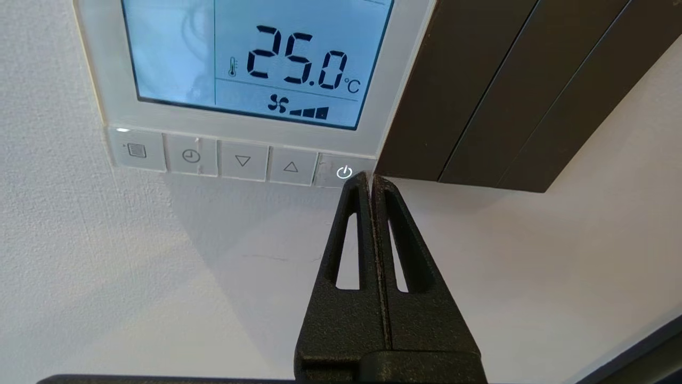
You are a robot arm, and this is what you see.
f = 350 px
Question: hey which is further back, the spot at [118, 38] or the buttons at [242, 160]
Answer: The buttons at [242, 160].

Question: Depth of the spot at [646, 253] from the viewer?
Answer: Around 7.9 inches.

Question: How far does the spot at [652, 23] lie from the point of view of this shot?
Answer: Around 4.0 inches.

